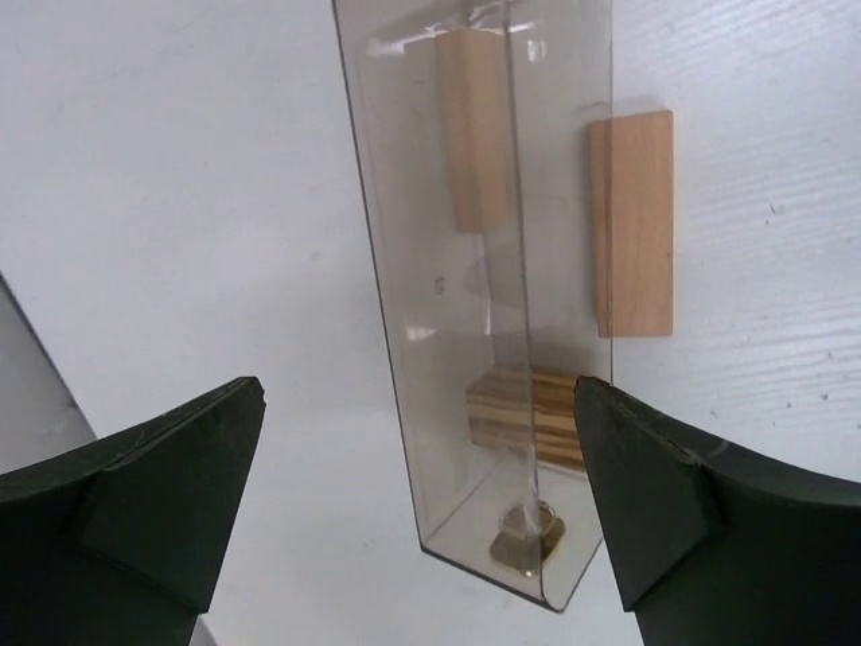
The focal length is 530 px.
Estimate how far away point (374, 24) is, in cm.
21.9
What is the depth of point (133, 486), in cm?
8.8
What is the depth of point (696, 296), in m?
0.22
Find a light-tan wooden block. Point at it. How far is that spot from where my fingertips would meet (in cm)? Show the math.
Where the fingertips would meet: at (413, 388), depth ~ 14.9 cm
Light-tan wooden block: at (632, 178), depth ~ 20.9 cm
Forward = object depth - fingertip depth = 20.9 - 14.9 = 6.0 cm
Right of the fingertips ~ 8.5 cm
Down from the fingertips ~ -7.7 cm
Distance = sqrt(forward**2 + right**2 + down**2) = sqrt(6.0**2 + 8.5**2 + (-7.7)**2) = 12.9 cm
